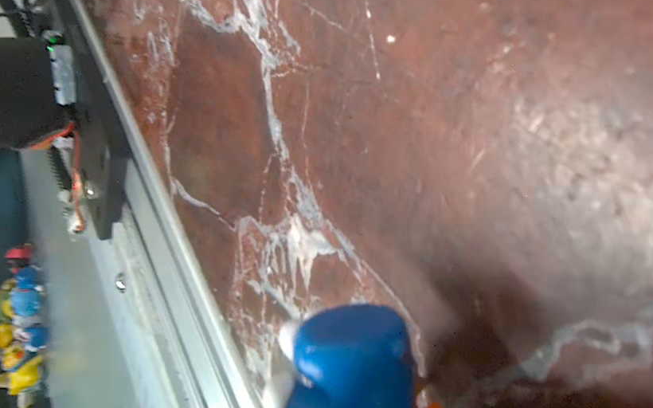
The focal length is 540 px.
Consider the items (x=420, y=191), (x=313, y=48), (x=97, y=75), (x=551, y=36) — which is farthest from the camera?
(x=97, y=75)

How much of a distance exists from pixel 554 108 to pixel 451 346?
51 millimetres

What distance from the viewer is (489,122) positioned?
0.302ft

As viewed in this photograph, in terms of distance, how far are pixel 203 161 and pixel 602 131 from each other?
0.520 feet

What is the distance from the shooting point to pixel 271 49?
0.497 feet

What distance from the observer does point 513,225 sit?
3.62 inches

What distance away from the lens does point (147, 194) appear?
0.899 ft

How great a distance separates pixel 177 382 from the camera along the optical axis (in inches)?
10.41

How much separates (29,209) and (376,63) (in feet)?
2.212

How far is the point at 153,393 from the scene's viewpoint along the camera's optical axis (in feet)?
0.963

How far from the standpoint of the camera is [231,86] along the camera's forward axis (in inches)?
7.01

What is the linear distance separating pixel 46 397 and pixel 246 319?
2.052 ft

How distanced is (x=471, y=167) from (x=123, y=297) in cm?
26.9

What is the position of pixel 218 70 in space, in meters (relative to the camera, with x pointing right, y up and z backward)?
(-0.037, 0.044, -0.185)

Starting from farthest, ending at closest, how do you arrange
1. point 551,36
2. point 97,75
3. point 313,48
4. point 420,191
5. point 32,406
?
1. point 32,406
2. point 97,75
3. point 313,48
4. point 420,191
5. point 551,36

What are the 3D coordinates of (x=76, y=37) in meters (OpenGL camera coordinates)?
(-0.152, 0.099, -0.337)

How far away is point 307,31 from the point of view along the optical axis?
0.135 m

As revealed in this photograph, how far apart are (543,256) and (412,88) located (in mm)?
40

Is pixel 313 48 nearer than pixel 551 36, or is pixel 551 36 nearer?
pixel 551 36

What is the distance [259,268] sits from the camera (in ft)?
0.593

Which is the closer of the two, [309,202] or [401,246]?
[401,246]

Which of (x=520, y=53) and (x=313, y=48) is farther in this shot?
(x=313, y=48)

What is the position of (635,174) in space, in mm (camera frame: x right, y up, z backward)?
(44, 4, -72)
